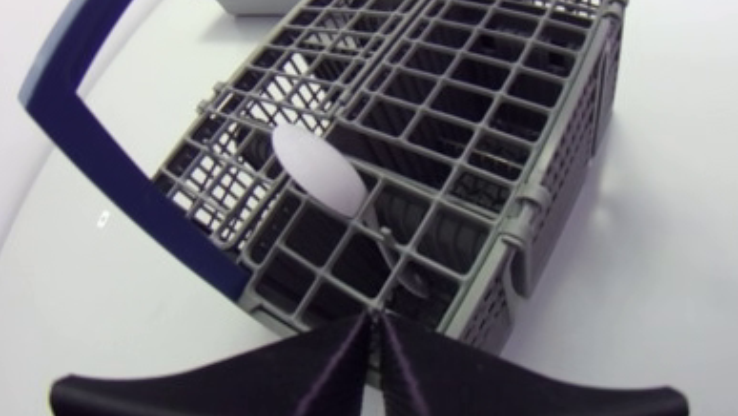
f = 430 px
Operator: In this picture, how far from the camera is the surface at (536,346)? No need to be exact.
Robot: 8 inches
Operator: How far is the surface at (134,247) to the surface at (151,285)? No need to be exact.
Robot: 2 inches
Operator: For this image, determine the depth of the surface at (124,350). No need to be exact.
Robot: 12 inches
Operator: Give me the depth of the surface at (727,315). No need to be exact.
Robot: 7 inches
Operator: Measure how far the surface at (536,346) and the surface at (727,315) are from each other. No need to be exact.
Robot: 4 inches
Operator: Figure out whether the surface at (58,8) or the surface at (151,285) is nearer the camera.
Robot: the surface at (151,285)
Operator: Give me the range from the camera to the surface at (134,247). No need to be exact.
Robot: 14 inches
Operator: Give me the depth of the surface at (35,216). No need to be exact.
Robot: 18 inches
